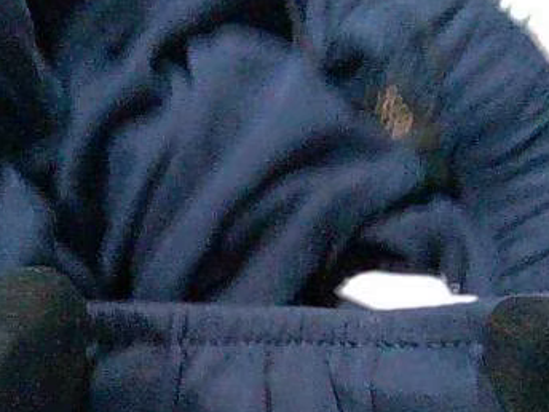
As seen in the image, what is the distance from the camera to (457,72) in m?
0.171

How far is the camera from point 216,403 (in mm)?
100

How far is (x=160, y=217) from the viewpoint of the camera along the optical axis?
0.489 feet

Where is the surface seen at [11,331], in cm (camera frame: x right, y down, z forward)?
(-3.1, 1.5, 7.4)

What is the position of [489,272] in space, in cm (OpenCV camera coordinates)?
(5.1, 1.6, 15.2)

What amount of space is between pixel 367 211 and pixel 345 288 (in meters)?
0.019

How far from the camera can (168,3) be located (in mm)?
178

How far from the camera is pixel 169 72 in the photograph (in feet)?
0.542

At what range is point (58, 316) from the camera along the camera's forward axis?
0.283 ft

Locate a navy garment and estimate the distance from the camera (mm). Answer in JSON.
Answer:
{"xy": [267, 179], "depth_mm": 149}

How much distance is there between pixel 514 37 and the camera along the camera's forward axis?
170 mm

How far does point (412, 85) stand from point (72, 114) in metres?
0.087

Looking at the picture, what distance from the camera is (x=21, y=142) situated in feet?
0.499

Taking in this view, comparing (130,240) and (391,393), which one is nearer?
(391,393)

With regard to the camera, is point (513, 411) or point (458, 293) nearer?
point (513, 411)

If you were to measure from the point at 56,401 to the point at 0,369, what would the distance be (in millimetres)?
19

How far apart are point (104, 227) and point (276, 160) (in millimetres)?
43
